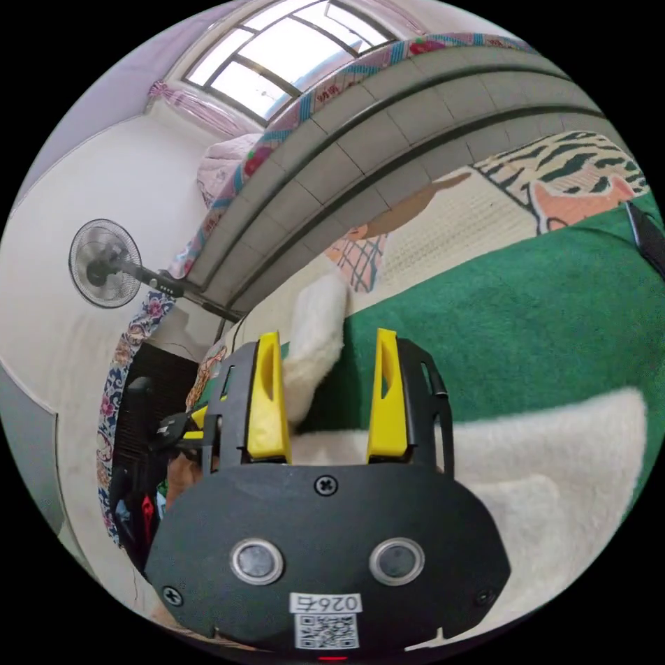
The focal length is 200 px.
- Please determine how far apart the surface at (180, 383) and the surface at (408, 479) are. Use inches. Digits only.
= 61
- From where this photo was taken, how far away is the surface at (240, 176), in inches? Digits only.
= 28
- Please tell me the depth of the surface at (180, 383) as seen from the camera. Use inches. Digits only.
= 44
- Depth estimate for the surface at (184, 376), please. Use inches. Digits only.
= 45
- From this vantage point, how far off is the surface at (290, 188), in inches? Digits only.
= 31
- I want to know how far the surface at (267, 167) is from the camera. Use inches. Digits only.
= 27
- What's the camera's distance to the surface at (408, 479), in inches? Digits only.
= 2
